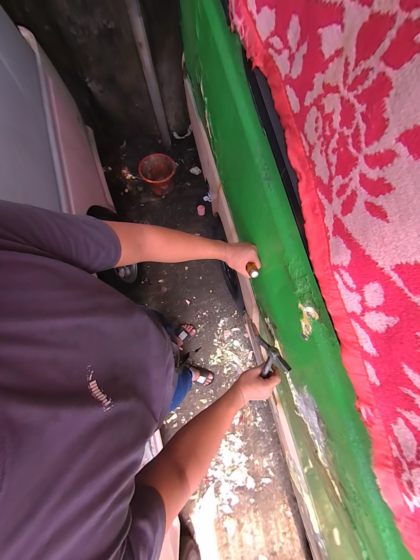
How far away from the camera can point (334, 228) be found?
0.752ft

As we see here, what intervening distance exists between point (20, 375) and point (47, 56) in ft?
5.222

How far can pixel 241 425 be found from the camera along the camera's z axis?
120.3 centimetres

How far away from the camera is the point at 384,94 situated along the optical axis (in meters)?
0.160

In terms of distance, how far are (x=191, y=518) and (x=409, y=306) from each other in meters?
1.800

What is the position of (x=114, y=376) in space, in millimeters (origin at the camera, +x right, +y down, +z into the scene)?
(-125, 126, 238)

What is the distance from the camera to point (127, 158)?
4.917 feet

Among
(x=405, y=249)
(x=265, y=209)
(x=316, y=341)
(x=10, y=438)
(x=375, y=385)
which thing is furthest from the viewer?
(x=265, y=209)

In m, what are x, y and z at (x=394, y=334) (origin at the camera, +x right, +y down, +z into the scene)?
(0.195, 0.057, 0.191)

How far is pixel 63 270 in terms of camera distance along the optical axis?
217mm

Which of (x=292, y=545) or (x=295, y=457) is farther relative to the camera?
(x=292, y=545)

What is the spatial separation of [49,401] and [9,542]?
0.076 m

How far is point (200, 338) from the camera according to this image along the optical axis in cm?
130.6

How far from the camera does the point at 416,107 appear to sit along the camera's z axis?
0.470 ft

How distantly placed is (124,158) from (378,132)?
5.878ft

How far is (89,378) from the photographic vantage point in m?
0.204

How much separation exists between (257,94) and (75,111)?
3.762 feet

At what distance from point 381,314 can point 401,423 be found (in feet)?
0.427

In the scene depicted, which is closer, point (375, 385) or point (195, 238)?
point (375, 385)

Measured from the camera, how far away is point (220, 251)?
0.466m

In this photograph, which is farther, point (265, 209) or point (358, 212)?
point (265, 209)

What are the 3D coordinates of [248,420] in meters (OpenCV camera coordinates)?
(0.254, 0.936, 1.205)

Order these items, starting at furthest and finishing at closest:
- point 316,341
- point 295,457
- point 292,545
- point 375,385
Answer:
point 292,545
point 295,457
point 316,341
point 375,385
